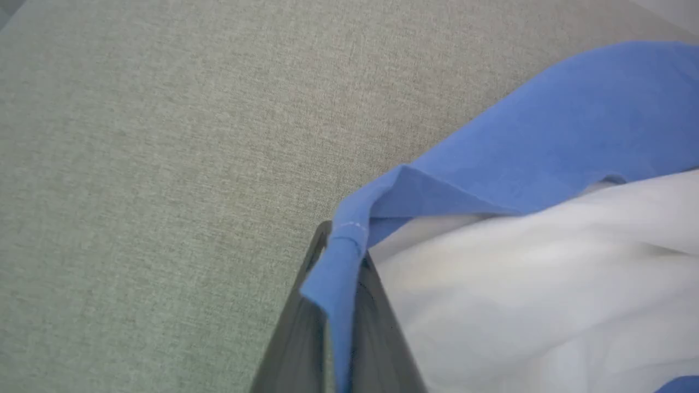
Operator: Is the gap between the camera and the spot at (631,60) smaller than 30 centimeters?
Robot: Yep
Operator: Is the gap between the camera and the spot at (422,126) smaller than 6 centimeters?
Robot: Nope
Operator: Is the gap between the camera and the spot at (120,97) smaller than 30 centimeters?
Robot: Yep
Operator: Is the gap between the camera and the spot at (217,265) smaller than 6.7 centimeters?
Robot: Nope
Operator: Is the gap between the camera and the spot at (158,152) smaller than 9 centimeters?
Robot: Nope
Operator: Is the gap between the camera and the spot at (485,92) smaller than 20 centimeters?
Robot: Yep
